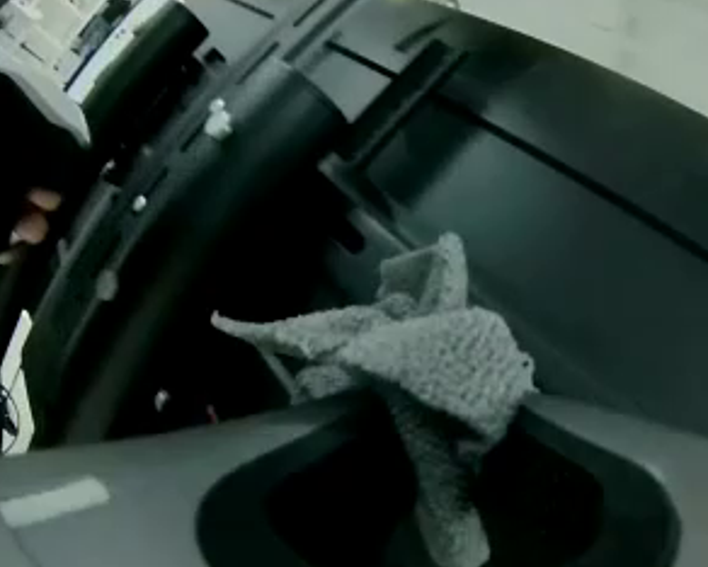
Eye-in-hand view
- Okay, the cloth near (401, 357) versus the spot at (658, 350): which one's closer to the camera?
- The cloth near (401, 357).
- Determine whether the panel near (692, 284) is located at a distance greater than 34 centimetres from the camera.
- Nope.
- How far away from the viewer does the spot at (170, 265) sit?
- 16.3 centimetres.
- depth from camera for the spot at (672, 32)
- 91.9 centimetres.
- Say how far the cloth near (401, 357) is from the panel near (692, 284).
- 19.5 centimetres.
